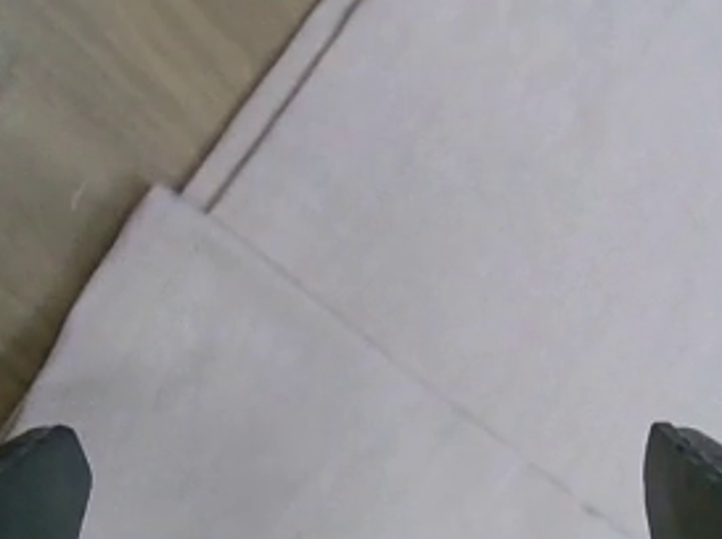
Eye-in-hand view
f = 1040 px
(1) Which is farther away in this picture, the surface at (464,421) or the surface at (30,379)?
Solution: surface at (464,421)
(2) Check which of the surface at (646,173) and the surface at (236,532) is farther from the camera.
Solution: surface at (646,173)
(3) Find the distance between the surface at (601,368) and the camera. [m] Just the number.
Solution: 0.294
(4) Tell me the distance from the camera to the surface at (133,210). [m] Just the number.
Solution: 0.222
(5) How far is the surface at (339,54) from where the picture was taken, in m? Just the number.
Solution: 0.243
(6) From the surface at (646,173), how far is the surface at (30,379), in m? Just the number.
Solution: 0.177
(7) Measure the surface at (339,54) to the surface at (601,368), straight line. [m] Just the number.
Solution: 0.119
